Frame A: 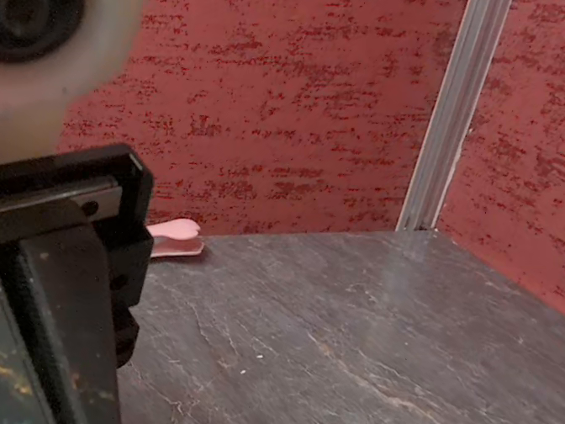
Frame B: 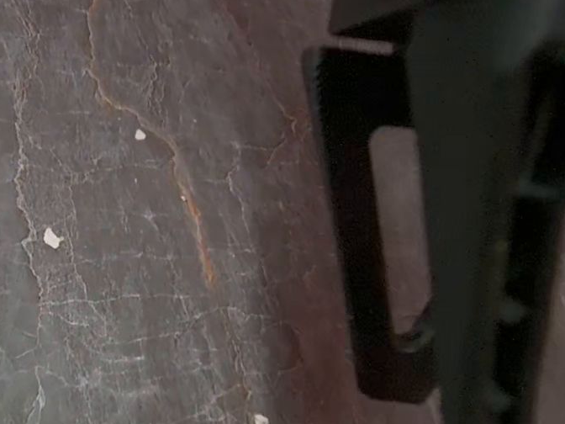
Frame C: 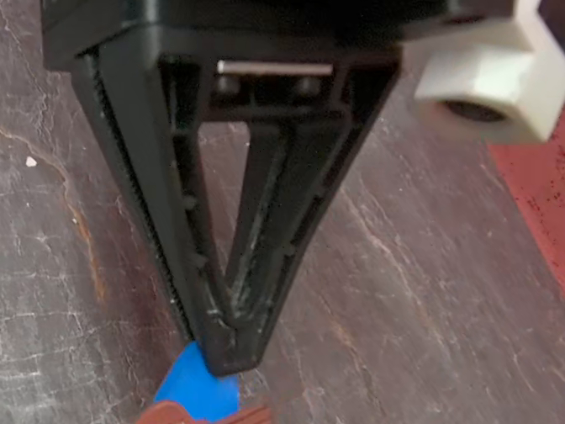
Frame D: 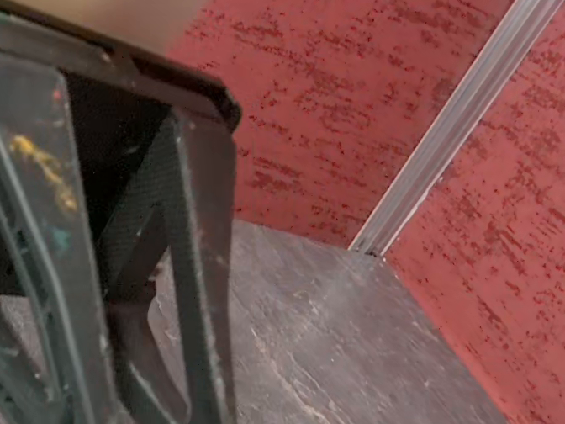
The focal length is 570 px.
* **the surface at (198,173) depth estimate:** 5.4 in.
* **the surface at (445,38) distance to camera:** 32.4 in.
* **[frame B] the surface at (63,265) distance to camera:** 8.7 in.
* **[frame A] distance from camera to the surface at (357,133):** 32.6 in.
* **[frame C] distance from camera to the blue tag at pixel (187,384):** 5.8 in.
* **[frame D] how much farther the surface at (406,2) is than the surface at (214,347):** 26.0 in.
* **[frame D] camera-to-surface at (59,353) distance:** 3.6 in.
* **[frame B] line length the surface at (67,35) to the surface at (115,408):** 7.3 in.
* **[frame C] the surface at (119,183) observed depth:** 5.1 in.
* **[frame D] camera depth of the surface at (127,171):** 5.7 in.
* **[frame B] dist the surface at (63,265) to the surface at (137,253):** 1.4 in.
